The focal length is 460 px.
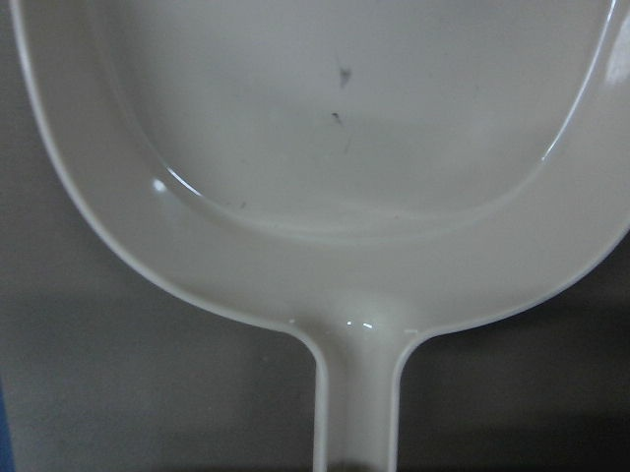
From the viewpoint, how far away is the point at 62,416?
223 millimetres

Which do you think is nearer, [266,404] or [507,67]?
[507,67]

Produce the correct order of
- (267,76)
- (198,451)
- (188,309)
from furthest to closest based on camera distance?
(198,451), (188,309), (267,76)

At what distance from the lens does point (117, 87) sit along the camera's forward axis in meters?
0.175

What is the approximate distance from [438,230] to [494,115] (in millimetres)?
53

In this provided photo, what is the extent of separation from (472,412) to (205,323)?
0.144 meters

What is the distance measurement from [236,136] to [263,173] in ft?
0.061

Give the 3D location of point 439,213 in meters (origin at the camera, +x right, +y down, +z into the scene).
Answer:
(0.054, -0.011, 0.201)

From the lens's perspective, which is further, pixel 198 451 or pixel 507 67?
pixel 198 451

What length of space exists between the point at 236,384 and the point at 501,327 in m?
0.132

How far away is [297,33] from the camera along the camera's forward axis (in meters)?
0.177

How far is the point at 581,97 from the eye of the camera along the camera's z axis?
0.190 m

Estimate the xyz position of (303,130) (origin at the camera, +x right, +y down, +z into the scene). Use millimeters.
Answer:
(-5, -45, 188)

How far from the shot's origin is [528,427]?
24.3 cm

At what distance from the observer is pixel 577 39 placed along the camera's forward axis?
184 mm

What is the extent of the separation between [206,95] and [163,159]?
3.1 cm

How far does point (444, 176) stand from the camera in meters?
0.197

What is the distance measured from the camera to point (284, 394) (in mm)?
227

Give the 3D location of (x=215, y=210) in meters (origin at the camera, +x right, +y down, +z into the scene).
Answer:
(-0.042, -0.012, 0.192)

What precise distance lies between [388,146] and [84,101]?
11.8cm

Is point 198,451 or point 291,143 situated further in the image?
point 198,451

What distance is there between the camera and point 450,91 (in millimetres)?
187

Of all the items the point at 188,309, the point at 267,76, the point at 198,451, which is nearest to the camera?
the point at 267,76
